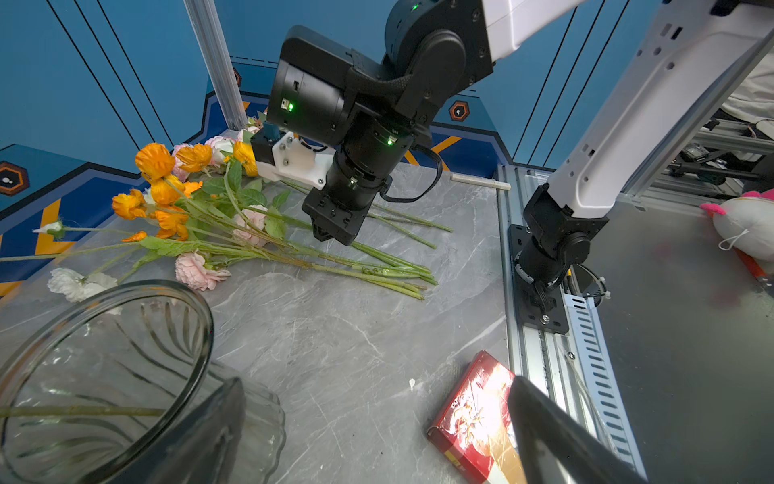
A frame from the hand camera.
Q: which direction should the gripper slide sideways so it gets farther from the red bandage box at (471, 430)?
A. right
B. left
A: B.
Q: Quick check: is the orange flower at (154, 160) left or right of the hand in the frame?
A. right
B. left
A: B.
Q: From what you can see on screen, is the orange flower up or down from the red bandage box at (471, 430)?
A. down
B. up
A: B.
